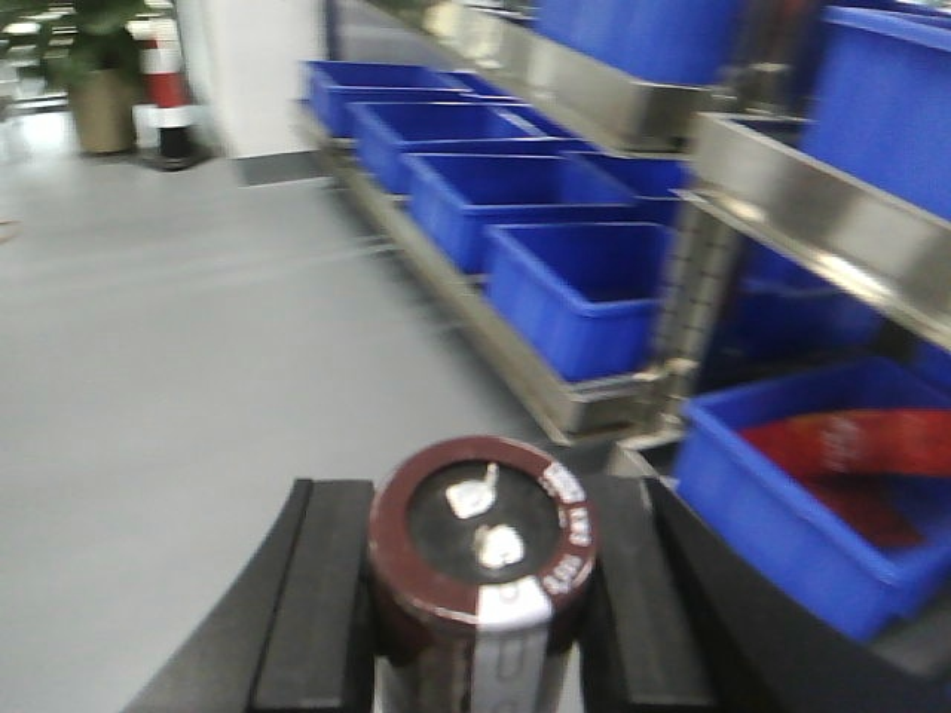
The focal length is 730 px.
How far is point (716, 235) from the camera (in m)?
1.059
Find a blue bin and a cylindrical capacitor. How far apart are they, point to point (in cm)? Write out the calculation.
Blue bin: at (602, 288), depth ≈ 163.5 cm
Cylindrical capacitor: at (483, 542), depth ≈ 10.1 cm
Offset in the image plane ≈ 31.2 cm
Depth offset = 163.5 - 10.1 = 153.4 cm
Straight-line distance = √(offset in the image plane² + depth offset²) = √(31.2² + 153.4²) = 156.5 cm
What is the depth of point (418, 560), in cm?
9.9
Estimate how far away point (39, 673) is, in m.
1.184
